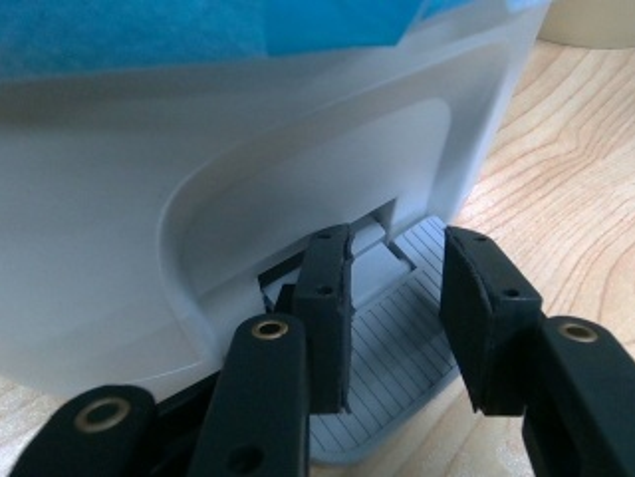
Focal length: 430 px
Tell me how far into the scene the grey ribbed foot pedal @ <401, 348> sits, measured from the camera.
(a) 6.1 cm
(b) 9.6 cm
b
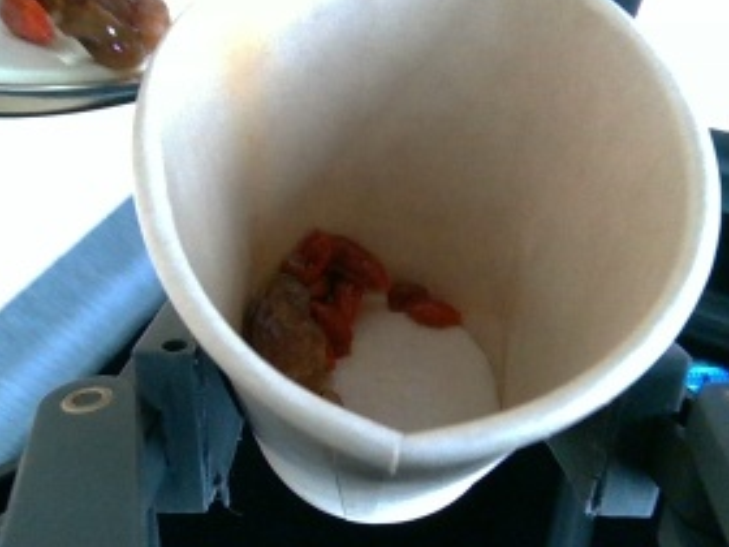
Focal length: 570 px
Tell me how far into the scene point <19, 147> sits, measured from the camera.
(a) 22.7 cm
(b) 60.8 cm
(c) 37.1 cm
a
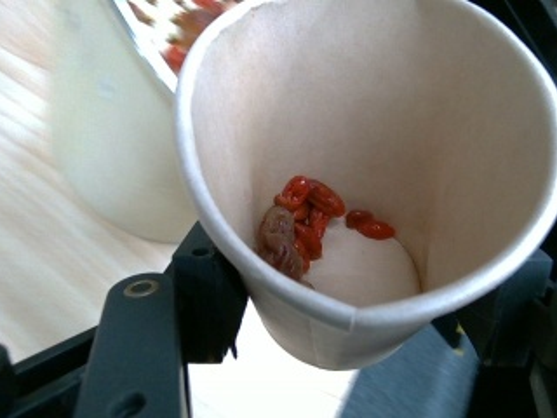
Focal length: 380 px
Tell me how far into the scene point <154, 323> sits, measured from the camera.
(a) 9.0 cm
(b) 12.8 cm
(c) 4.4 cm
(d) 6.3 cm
d
